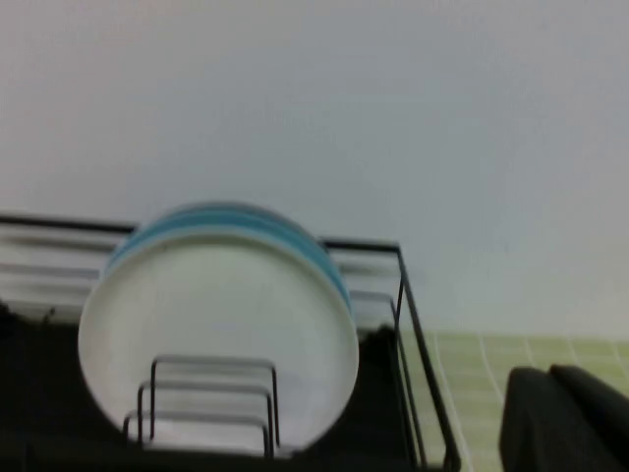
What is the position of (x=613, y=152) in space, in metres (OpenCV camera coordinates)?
(0.283, -0.090, 0.566)

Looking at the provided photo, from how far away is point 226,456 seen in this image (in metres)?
0.315

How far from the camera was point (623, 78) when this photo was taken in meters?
0.532

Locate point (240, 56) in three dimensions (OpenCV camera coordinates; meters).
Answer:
(-0.062, -0.165, 0.512)

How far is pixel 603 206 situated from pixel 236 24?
393 millimetres

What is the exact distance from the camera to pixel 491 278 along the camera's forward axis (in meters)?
0.636

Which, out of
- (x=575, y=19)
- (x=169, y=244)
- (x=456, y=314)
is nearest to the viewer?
(x=169, y=244)

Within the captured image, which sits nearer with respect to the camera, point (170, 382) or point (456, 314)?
point (170, 382)

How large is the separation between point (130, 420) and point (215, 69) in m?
0.296

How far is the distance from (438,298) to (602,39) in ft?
0.953

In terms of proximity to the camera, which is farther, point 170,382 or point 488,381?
point 488,381

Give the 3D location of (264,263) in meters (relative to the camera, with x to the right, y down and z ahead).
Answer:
(-0.033, 0.009, 0.403)

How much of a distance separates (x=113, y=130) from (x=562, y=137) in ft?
1.355

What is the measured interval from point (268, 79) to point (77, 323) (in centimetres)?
30.2

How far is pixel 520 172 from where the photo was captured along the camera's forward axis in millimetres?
575

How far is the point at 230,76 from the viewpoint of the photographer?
20.50 inches

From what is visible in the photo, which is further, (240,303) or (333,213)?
(333,213)

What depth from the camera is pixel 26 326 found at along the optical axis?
580 mm

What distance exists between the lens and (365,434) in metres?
0.484

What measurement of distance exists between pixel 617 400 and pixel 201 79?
48.0 centimetres

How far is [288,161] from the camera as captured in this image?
56.5 centimetres

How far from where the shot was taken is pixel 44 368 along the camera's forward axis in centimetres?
53.1

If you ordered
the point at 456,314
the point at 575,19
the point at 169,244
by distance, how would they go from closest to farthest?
the point at 169,244, the point at 575,19, the point at 456,314
